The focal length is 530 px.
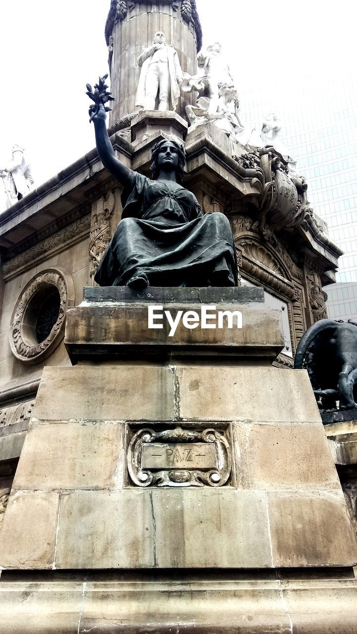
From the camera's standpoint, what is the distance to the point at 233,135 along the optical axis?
12.7 meters

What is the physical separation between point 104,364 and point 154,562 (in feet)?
5.36

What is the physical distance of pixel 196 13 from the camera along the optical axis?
1634cm

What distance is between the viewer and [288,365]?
11586 mm

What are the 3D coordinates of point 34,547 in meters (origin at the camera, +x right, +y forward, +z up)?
(-0.96, 3.53, -1.53)

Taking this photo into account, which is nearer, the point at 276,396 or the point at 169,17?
the point at 276,396

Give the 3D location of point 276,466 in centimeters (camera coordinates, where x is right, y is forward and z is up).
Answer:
(73, 394, -111)

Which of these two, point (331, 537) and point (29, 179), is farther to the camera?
point (29, 179)

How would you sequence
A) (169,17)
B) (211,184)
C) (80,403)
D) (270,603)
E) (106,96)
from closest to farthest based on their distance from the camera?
(270,603) → (80,403) → (106,96) → (211,184) → (169,17)

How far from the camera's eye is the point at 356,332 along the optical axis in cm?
741

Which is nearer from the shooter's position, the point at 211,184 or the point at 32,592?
the point at 32,592

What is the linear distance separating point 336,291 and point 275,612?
55.5 meters

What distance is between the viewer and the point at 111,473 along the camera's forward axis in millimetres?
3832

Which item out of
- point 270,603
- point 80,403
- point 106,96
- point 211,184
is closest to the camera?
point 270,603

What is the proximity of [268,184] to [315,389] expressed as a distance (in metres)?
5.50

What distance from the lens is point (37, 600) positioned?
10.9 feet

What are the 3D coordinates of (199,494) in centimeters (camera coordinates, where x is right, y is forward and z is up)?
(15, 377, -126)

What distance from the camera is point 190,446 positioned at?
4012mm

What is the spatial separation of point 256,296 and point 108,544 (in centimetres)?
252

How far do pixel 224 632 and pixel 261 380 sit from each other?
184cm

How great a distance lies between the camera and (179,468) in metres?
3.92

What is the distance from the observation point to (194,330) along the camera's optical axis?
4547 millimetres

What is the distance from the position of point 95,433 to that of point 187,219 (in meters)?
3.05
